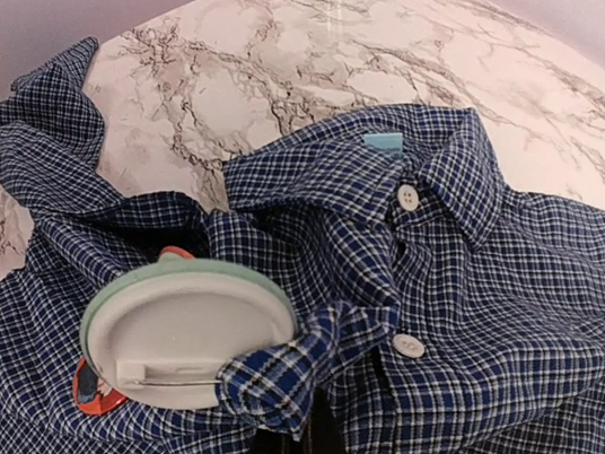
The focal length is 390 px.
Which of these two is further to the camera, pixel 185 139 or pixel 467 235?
pixel 185 139

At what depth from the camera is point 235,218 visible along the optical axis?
0.17 m

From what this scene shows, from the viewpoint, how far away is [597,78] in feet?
0.98

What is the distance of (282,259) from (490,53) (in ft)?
0.96

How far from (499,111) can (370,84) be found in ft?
0.34

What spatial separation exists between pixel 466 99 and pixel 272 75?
15.5 cm

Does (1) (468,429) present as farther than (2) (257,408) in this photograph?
Yes

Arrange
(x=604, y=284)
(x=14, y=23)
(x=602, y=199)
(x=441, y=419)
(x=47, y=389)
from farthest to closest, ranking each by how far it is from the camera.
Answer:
(x=14, y=23)
(x=602, y=199)
(x=604, y=284)
(x=47, y=389)
(x=441, y=419)

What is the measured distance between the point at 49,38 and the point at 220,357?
0.47m

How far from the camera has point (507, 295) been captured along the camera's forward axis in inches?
6.65

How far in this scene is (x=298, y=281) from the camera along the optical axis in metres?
0.16

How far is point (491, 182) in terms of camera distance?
0.19m

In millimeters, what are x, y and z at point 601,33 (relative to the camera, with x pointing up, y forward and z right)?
(209, 306, 335)

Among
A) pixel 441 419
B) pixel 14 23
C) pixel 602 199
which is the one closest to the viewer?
pixel 441 419

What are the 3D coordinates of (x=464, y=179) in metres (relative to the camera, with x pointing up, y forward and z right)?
(0.023, 0.179, 0.080)

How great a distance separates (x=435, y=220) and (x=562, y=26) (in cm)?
37.3

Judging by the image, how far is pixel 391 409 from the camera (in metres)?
0.10

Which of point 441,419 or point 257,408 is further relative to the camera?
point 441,419

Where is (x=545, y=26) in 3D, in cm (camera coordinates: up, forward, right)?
(23.0, 35.3, 28.9)

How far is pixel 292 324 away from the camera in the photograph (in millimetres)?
78

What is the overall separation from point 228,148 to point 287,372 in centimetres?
20.2

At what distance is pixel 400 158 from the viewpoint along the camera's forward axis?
175mm

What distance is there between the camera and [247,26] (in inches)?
13.50
